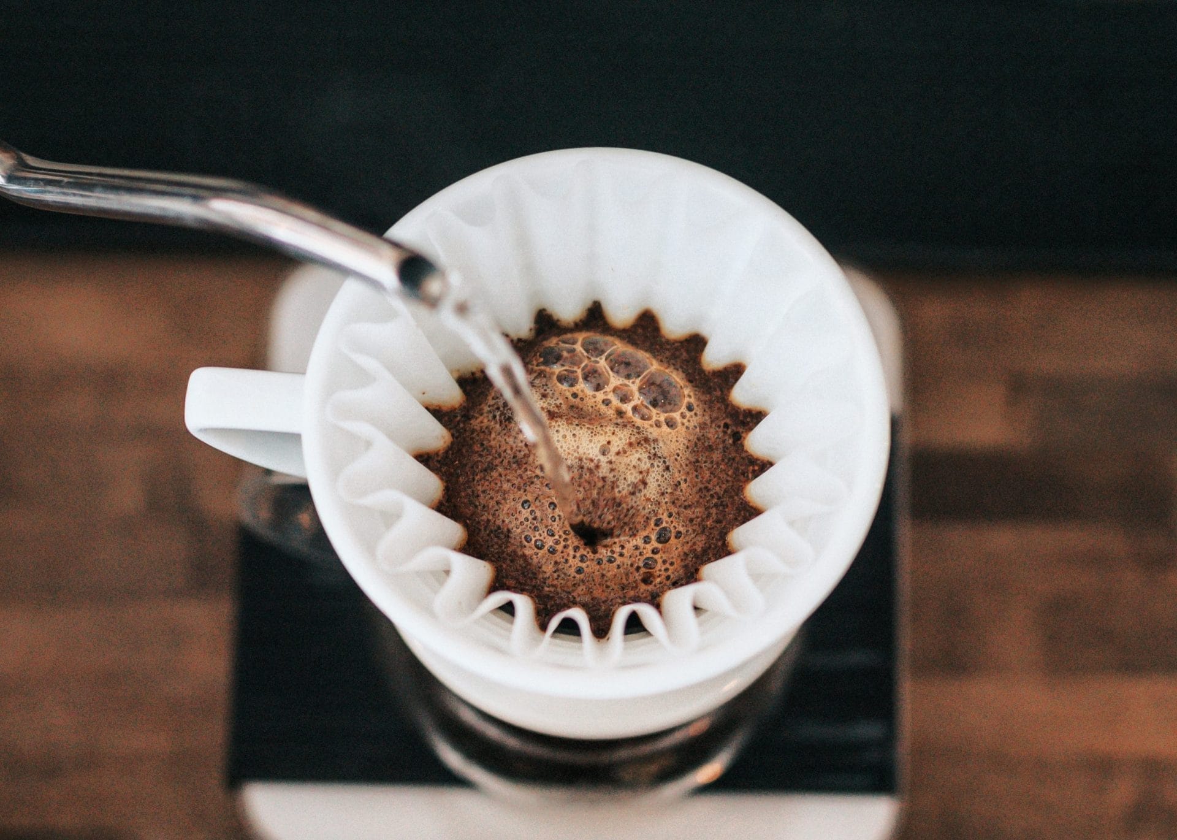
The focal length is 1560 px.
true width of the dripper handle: 2 cm
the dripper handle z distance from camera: 31 cm
